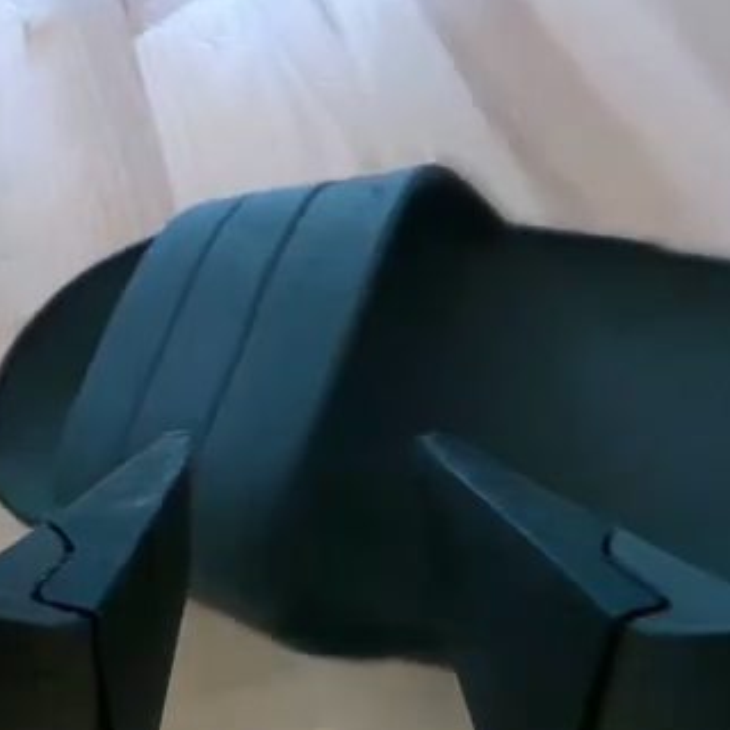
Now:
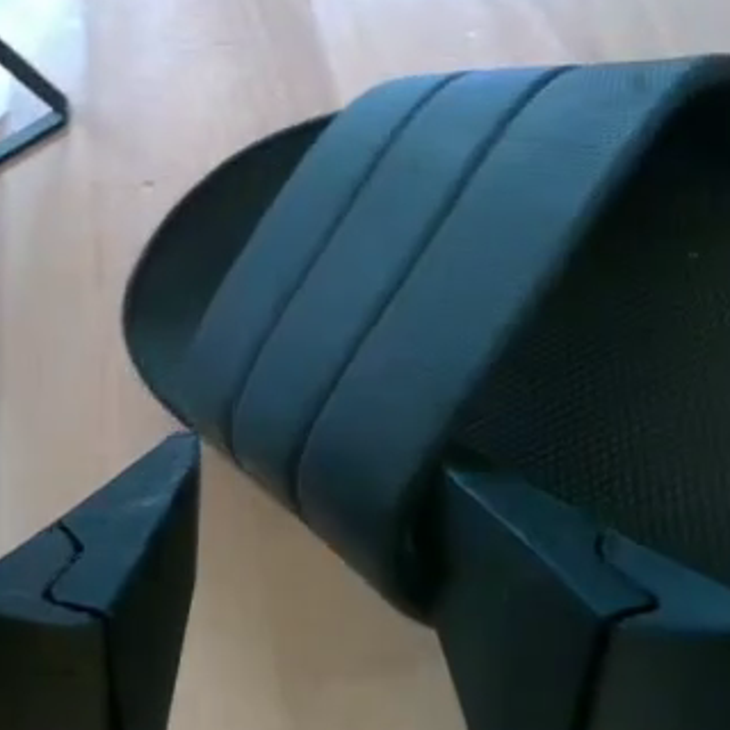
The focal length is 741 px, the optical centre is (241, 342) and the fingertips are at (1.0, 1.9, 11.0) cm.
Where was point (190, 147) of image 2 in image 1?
[45, 227]
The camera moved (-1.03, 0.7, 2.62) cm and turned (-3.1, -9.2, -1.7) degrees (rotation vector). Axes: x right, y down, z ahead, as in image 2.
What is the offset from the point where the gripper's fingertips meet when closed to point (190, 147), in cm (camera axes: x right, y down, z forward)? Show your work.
Same point in image 1: (45, 227)
Lens distortion: small
With the camera's turn undone = (45, 227) rotated by (3.1, 9.2, 1.7) degrees = (171, 185)
Shift in y = 185 - 147 = 38 px
Pixels from centre = 185 - 342 = -157 px
Depth = (focal length × move down - pixels from centre × move ahead) / shift = (741 × 0.7 - (-157) × 2.62) / 38 = (518.7 - (-411.34)) / 38 = 930.04 / 38 = 24.5 cm
Right of the camera = (x - centre x) × depth / focal length = (190 - 241) × 24.5 / 741 = -1.7 cm
Down from the camera = (y - centre y) × depth / focal length = (147 - 342) × 24.5 / 741 = -6.4 cm
From the fingertips = (right, down, depth) - fingertips = (-1.7, -6.4, 24.5) - (1.0, 1.9, 11.0) = (-2.7, -8.3, 13.5) cm
Between the fingers? no
